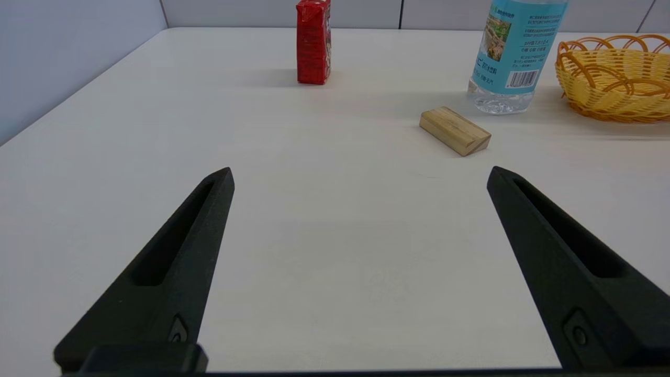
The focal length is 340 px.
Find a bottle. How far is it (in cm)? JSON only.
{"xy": [510, 58], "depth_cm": 31.9}
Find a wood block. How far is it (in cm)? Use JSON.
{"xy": [455, 131], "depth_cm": 30.2}
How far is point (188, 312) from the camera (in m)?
0.078
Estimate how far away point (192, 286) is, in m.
0.081
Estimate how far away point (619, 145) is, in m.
0.315
